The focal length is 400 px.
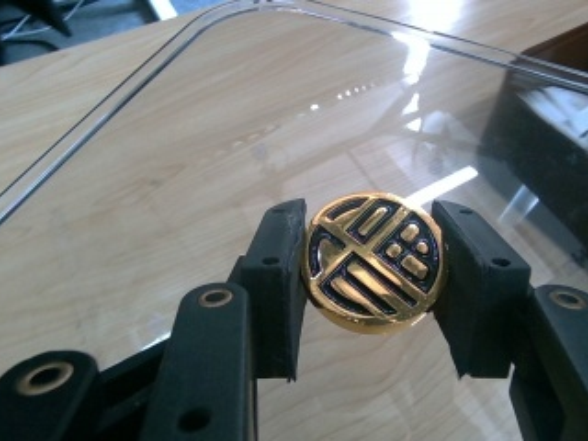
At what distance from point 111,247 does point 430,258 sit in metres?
0.212

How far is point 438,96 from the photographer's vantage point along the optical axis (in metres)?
0.303

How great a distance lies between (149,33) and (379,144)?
0.833 ft

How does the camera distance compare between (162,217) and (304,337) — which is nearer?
(304,337)

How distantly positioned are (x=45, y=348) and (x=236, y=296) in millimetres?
193

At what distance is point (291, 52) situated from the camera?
1.155ft

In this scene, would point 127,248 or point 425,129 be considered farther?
point 425,129

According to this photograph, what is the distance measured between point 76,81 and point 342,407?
33.4cm

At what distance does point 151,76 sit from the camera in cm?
34.8

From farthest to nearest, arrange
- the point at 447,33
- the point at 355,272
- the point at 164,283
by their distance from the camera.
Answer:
the point at 447,33, the point at 164,283, the point at 355,272

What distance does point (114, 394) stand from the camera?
0.067 m

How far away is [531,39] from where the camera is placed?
337mm

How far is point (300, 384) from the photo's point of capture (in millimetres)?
192

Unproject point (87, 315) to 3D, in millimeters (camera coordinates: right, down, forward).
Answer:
(-111, 51, 225)

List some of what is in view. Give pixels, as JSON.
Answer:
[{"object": "clear lid", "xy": [217, 138]}]

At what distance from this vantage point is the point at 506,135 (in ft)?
0.763

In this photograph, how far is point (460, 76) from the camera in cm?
31.5

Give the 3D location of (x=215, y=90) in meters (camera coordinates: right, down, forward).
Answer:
(-0.062, -0.105, 0.329)
